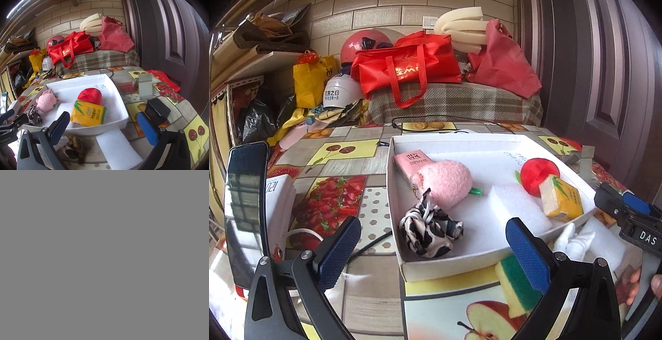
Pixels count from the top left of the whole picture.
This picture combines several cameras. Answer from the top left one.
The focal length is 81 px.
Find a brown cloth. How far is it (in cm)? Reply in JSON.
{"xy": [74, 149], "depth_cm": 11.2}
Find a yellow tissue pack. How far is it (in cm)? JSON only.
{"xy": [88, 114], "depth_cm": 15.6}
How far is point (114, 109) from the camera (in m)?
0.217
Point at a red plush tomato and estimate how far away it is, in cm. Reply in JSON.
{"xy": [90, 96], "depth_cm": 20.0}
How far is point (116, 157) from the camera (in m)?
0.094
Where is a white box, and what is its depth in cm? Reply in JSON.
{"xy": [121, 104], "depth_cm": 18.2}
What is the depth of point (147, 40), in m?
0.523
